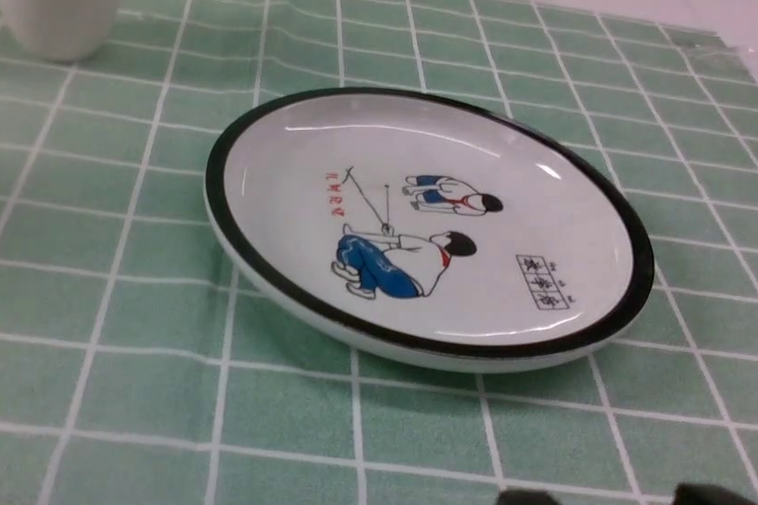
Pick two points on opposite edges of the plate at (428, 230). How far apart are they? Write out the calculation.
Real span: about 18.7 cm
Opposite edges: (207, 168), (648, 294)
Span in pixels = sqrt((648 - 207)^2 + (294 - 168)^2) = 459 px
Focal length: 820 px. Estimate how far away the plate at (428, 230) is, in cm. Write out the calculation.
Depth = focal length * real span / span in pixels = 820 * 18.7 / 459 = 33.4 cm
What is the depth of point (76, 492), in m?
0.248
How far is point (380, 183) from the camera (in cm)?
38.9
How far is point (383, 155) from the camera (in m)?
0.404
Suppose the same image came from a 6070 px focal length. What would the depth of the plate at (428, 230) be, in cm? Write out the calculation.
Depth = focal length * real span / span in pixels = 6070 * 18.7 / 459 = 247.3 cm
